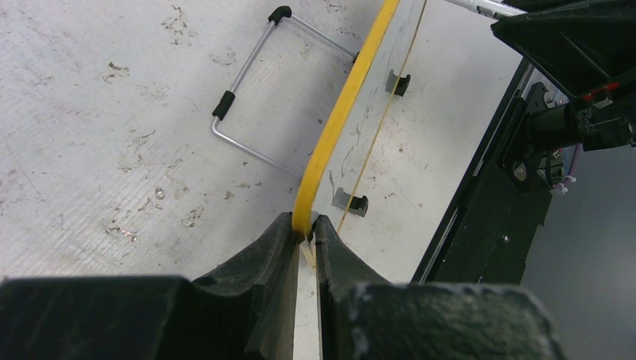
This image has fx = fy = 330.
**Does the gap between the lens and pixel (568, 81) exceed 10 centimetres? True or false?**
true

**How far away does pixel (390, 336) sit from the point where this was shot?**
approx. 3.1 centimetres

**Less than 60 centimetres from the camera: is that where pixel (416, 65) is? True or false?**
true

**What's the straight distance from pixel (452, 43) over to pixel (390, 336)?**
approx. 51.2 centimetres

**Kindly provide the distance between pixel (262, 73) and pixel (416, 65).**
approx. 21.4 centimetres

